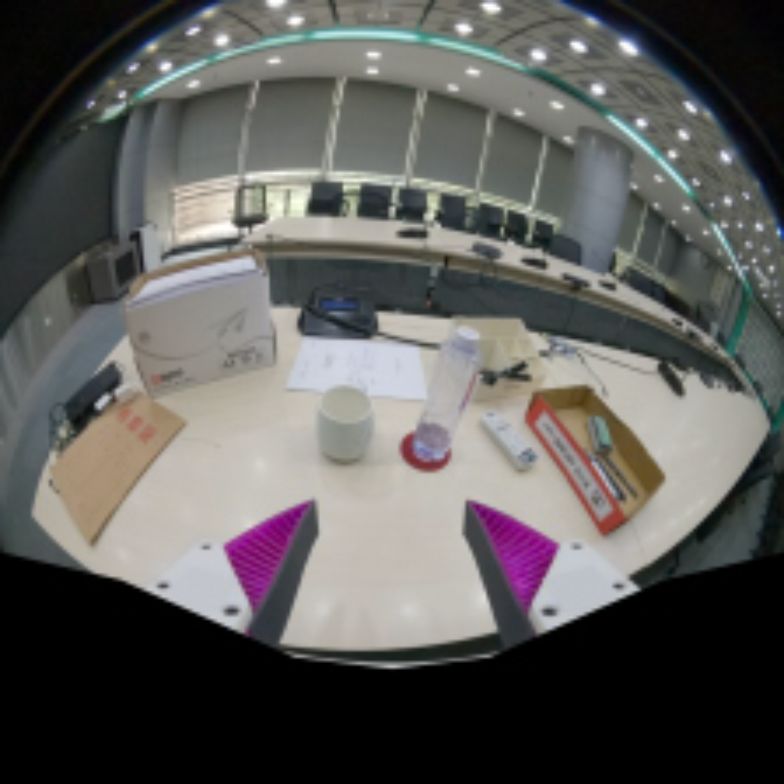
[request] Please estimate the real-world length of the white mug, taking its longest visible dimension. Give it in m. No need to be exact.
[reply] I'd guess 0.12 metres.
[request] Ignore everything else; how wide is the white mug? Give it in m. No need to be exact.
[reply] Around 0.08 metres, I'd say.
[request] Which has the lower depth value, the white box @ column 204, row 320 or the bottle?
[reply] The bottle is in front.
